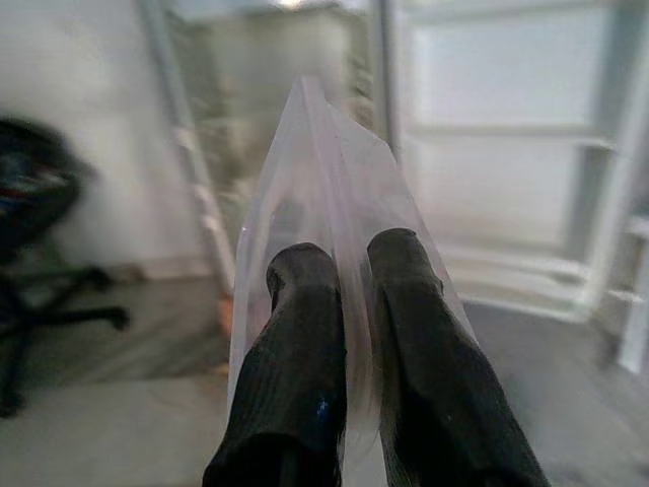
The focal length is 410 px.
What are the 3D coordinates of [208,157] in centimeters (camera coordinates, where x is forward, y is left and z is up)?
(92.6, 26.2, 19.2)

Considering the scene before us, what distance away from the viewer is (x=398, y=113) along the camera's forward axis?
0.73 m

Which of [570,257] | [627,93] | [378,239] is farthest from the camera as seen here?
[570,257]

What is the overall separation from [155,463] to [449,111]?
988 mm

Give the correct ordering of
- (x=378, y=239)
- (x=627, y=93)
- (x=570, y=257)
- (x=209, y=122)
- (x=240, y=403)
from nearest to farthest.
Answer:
(x=240, y=403) → (x=378, y=239) → (x=627, y=93) → (x=570, y=257) → (x=209, y=122)

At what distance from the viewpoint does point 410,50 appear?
2.295 feet

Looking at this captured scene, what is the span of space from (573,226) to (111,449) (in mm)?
1130

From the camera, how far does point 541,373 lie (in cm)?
100.3

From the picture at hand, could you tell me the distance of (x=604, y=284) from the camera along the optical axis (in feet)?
2.42

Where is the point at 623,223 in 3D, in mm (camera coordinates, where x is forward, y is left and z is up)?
(672, -511, 30)

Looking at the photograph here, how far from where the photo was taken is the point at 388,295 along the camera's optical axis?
72 millimetres

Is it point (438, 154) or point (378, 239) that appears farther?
point (438, 154)

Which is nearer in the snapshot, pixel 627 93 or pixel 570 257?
pixel 627 93

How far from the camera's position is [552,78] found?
0.66m

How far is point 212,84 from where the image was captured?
1031mm

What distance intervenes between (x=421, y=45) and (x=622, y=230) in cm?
47.9

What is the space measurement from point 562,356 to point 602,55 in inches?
29.78

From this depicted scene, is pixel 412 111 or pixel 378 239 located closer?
pixel 378 239

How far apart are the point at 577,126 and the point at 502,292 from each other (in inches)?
13.32

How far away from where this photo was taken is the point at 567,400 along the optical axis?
0.94m

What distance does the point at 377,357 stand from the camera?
74 mm

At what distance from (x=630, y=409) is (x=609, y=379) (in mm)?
77

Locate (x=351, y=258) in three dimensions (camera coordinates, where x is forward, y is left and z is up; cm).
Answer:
(9.1, -0.7, -0.4)
